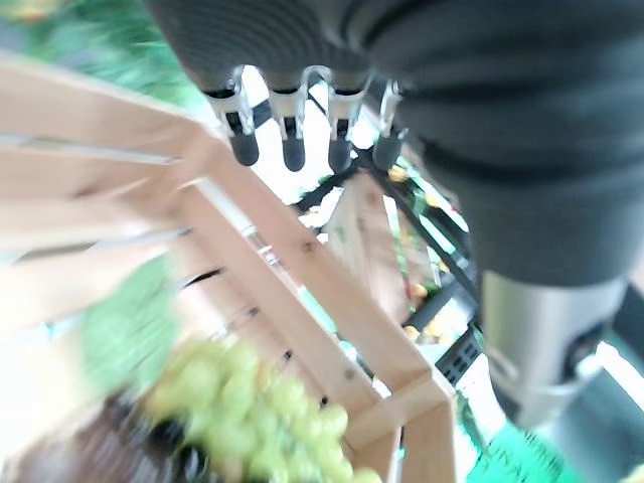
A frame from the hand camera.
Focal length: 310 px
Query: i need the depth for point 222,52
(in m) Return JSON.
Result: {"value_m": 0.071}
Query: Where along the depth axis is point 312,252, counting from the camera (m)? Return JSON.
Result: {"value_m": 0.338}
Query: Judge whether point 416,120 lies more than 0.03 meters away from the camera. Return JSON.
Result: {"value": true}
